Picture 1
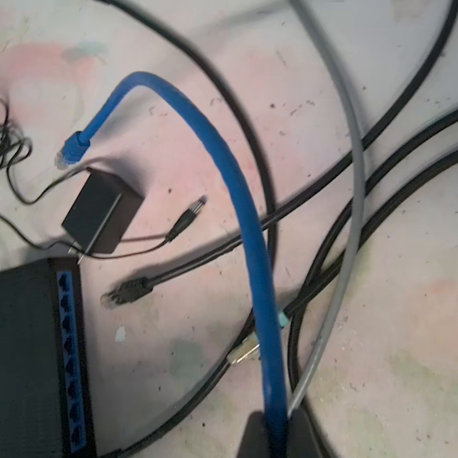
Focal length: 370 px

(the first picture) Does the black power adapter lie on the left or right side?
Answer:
Left
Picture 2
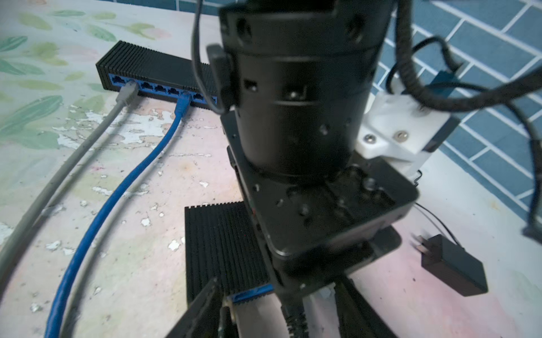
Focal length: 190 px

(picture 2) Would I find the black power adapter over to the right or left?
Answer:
Right
